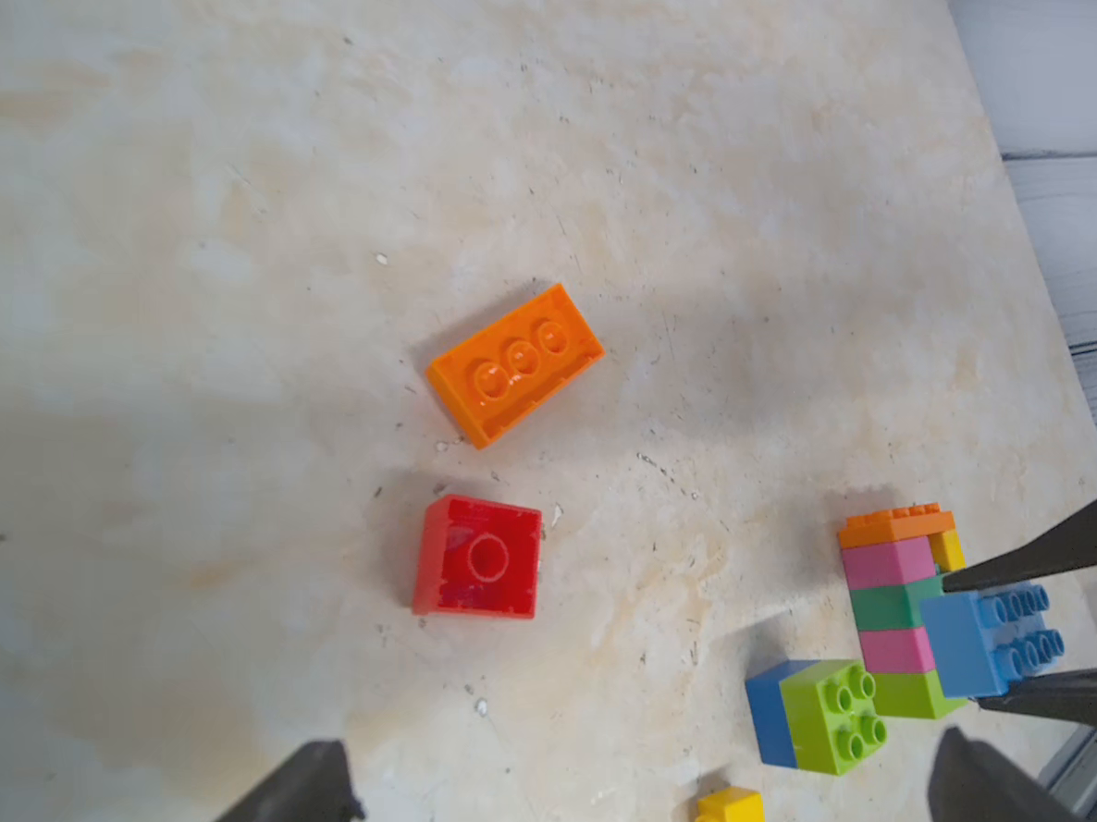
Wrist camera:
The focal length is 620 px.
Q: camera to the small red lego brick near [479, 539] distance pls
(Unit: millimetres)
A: 184 mm, roughly.
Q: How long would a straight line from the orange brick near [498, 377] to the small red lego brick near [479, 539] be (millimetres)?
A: Approximately 55 mm.
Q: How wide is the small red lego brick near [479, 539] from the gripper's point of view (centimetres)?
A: I'd estimate 3.4 cm.
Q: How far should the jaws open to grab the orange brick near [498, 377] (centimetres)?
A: Probably around 3.1 cm.
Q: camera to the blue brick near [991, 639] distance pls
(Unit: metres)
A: That's 0.204 m.
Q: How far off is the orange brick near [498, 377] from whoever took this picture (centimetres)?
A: It's about 21.3 cm away.
